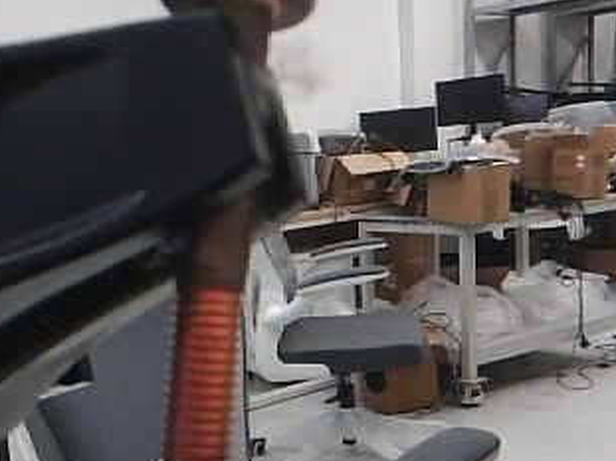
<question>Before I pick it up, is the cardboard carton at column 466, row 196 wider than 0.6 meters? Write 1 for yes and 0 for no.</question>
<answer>0</answer>
